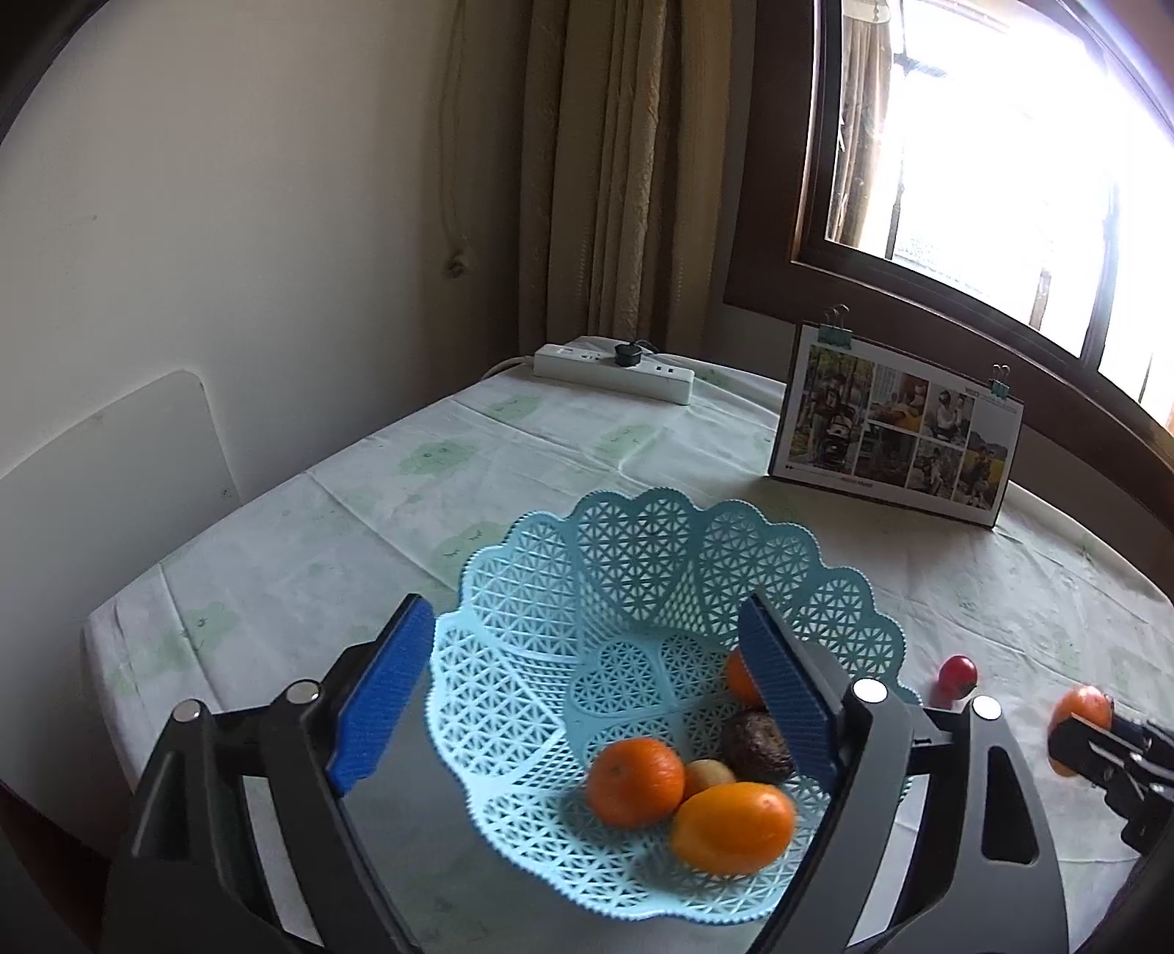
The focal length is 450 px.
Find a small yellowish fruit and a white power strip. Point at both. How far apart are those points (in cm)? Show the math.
Small yellowish fruit: pixel (708, 773), depth: about 14.6 cm
White power strip: pixel (613, 368), depth: about 49.6 cm
Gap across the image: about 24.2 cm
Depth gap = 49.6 - 14.6 = 35.0 cm
Total distance = sqrt(gap across the image^2 + depth gap^2) = sqrt(24.2^2 + 35.0^2) = 42.6 cm
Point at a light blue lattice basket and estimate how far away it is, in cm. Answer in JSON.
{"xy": [646, 558], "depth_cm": 25.2}
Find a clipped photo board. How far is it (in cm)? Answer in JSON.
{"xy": [895, 426], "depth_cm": 34.4}
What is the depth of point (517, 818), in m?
0.12
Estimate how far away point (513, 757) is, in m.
0.16
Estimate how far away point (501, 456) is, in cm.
37.4
